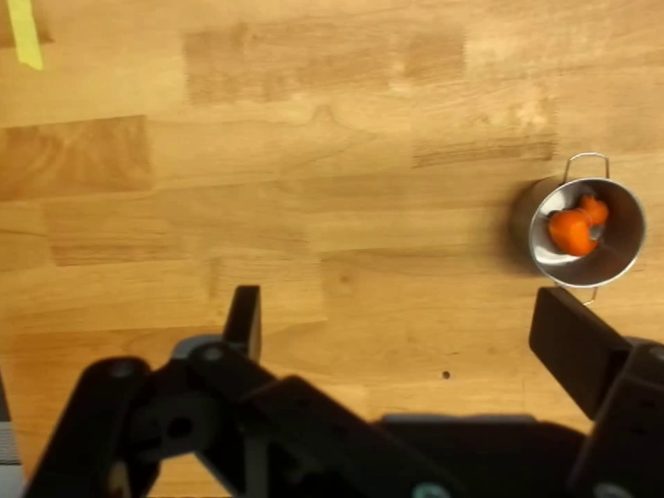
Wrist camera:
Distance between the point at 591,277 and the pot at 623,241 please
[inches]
roughly 1.6 inches
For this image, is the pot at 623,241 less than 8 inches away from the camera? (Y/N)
N
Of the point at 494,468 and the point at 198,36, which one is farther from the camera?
the point at 198,36
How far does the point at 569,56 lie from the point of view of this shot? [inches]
roughly 18.7 inches
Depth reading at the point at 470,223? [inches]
roughly 20.3 inches
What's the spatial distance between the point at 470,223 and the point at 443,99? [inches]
roughly 4.9 inches
